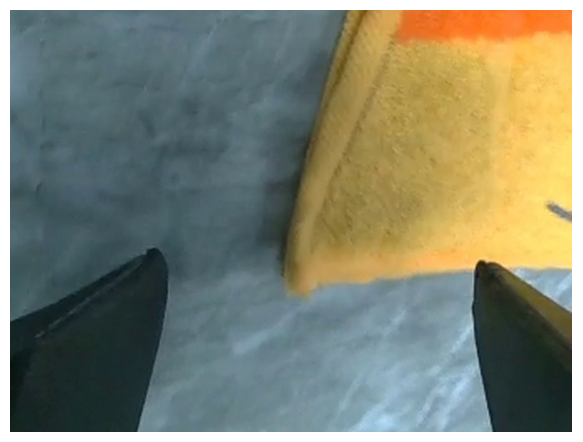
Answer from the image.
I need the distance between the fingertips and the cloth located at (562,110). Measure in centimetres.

9 centimeters

